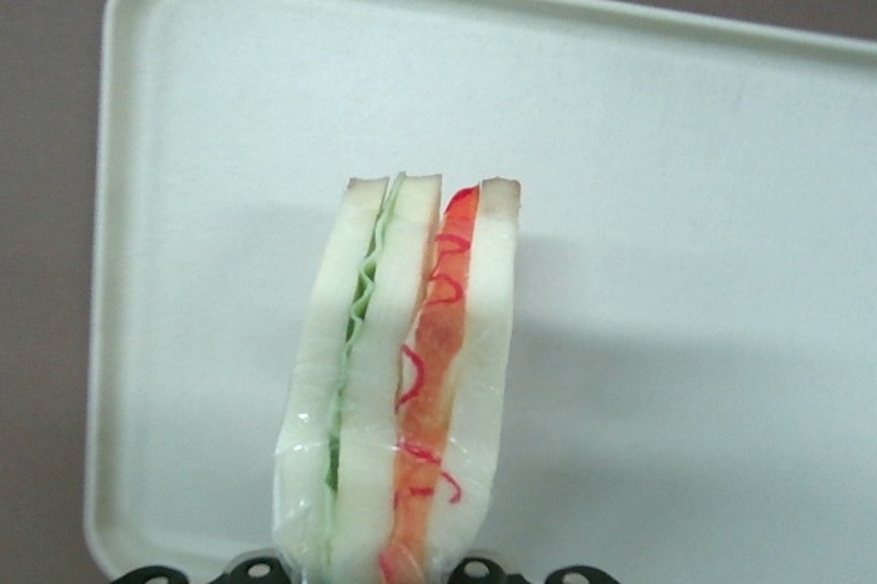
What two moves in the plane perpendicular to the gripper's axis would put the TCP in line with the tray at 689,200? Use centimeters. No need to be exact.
11 to the right, 10 up
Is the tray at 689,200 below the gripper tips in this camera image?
no
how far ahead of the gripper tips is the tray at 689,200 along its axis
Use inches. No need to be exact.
3
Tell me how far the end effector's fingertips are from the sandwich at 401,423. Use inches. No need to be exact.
2
